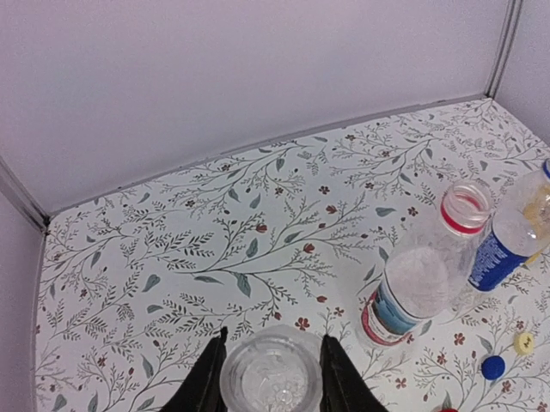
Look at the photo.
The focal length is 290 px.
1. Estimate how far from the lens pixel (44, 176) is. Roughly is fine.
~43 cm
2. Straight-line distance, pixel (470, 42) to pixel (482, 87)? Roughly is fine.
~19 cm
3. Assess if pixel (310, 186) is at a larger distance from the camera than pixel (113, 370). Return a boolean.
true
